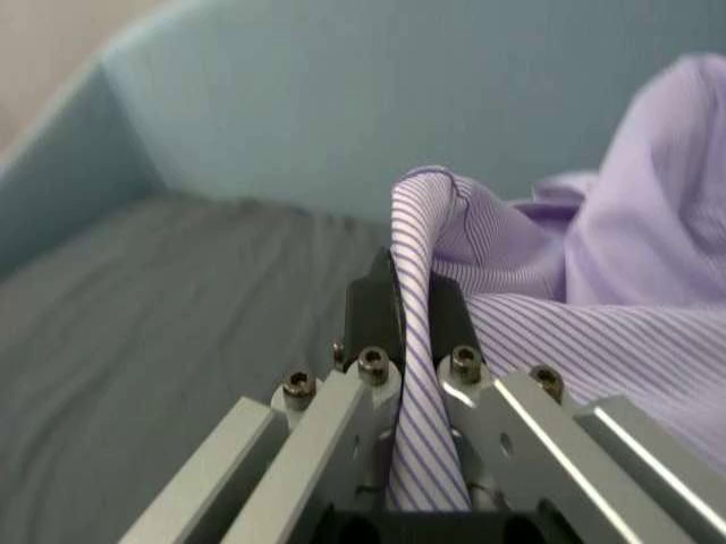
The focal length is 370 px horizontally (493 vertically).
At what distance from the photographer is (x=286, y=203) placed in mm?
810

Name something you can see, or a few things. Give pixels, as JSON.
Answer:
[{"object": "shirt", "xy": [423, 374]}]
